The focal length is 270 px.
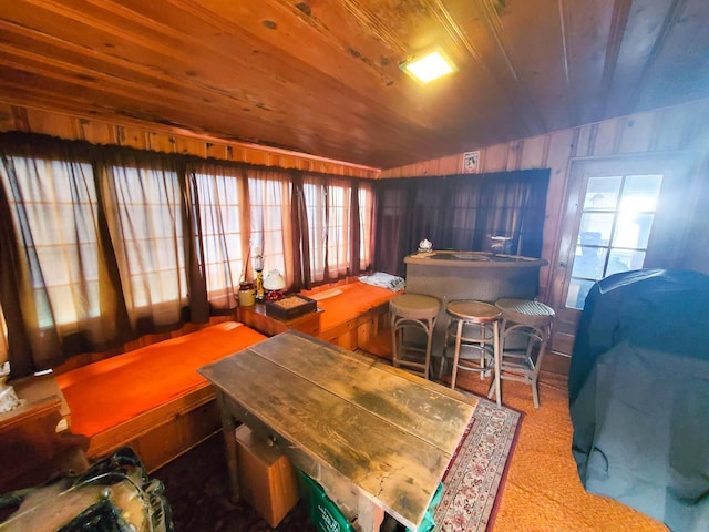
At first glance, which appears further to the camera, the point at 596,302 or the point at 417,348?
the point at 417,348

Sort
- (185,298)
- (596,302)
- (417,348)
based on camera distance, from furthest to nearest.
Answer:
(417,348)
(185,298)
(596,302)

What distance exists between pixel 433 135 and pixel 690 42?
1.52 m

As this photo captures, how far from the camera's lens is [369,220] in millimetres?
4020

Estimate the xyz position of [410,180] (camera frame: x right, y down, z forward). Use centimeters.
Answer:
(75, -115, 358)

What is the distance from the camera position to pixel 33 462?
4.00ft

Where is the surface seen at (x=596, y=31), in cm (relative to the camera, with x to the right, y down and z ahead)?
(106, -102, 116)

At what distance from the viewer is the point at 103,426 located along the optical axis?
1.34m

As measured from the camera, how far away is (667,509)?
1324 millimetres

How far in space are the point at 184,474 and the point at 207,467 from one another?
0.40 ft

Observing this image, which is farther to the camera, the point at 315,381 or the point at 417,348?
the point at 417,348

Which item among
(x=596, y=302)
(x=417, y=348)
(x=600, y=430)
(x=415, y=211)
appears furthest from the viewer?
(x=415, y=211)

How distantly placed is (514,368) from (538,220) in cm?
155

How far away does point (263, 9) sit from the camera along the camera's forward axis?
0.90m

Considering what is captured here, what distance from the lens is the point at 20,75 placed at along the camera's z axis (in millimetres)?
1179

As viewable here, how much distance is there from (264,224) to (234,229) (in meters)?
0.30

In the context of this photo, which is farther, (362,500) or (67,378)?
(67,378)

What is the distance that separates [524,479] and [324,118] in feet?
8.64

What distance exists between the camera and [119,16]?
0.87m

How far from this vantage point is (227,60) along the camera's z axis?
1.17 meters

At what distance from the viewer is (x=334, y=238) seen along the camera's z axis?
11.7 ft

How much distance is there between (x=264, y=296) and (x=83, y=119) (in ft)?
5.71

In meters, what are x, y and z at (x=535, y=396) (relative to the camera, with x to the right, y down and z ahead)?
(1.46, 1.05, 2.14)
